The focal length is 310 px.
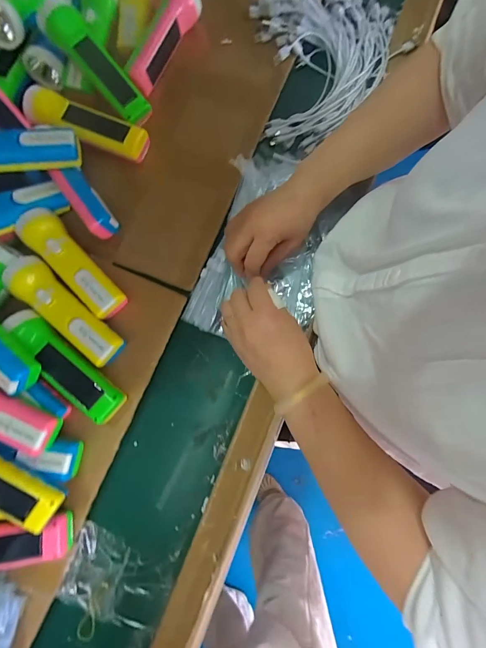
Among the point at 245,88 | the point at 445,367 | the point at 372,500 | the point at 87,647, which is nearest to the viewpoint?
the point at 445,367

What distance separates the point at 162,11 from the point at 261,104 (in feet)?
0.58

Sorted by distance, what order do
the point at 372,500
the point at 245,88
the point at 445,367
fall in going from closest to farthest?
the point at 445,367 < the point at 372,500 < the point at 245,88

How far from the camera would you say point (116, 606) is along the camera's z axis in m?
0.38

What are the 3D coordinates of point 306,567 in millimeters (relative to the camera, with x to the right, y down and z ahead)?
(152, 586, 754)

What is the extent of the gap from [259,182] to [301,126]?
0.11 m

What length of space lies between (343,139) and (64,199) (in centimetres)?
35.6

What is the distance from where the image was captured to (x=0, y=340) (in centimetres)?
33.5

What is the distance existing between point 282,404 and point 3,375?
292 millimetres

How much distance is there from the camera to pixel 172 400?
412 millimetres

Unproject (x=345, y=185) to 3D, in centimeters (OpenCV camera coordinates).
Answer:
(12.0, -16.2, 35.9)

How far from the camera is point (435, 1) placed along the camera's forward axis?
0.49 meters

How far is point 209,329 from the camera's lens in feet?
1.34

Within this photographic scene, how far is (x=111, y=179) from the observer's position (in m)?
0.45

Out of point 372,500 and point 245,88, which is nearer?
point 372,500

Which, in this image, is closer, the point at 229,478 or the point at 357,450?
the point at 357,450

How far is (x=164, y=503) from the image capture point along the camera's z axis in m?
0.40

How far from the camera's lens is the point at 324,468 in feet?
0.93

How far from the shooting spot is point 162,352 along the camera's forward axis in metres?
0.41

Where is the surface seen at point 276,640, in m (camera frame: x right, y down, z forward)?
(0.063, 0.597, 0.596)

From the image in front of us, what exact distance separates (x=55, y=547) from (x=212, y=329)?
0.956 feet

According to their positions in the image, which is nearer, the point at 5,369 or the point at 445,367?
the point at 445,367

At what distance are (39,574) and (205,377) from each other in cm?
28.9
